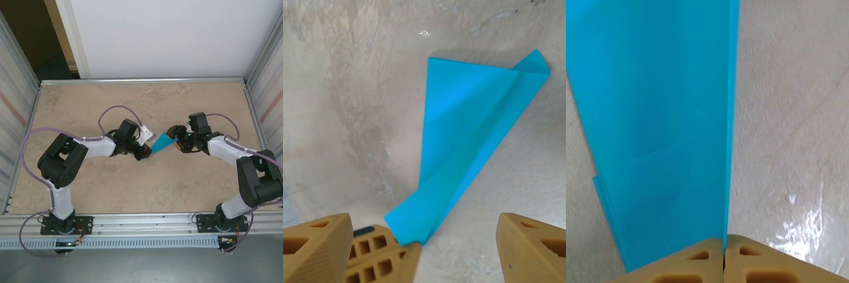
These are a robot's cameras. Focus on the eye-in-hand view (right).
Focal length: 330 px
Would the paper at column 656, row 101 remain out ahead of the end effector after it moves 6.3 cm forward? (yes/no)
no

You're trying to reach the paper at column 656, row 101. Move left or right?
left

